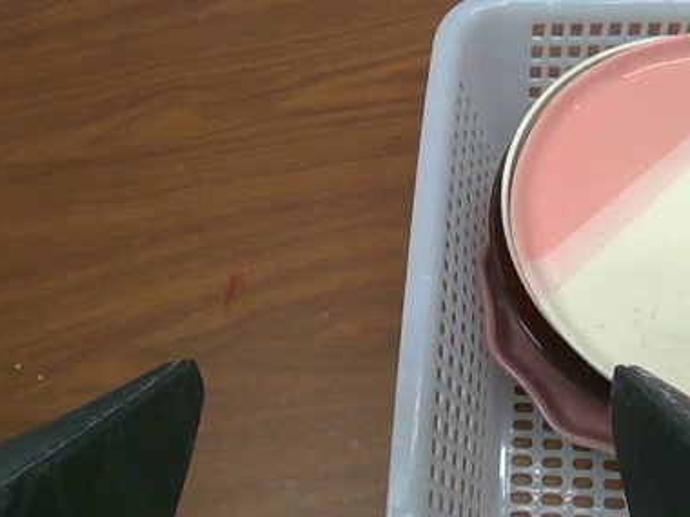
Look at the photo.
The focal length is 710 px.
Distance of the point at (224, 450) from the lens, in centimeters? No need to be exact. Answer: 40 cm
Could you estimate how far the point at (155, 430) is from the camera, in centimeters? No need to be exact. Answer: 13 cm
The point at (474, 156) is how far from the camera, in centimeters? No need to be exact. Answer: 38 cm
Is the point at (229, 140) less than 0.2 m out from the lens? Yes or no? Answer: no
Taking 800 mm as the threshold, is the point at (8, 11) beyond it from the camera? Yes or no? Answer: no
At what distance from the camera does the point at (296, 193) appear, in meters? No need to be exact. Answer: 0.47 m
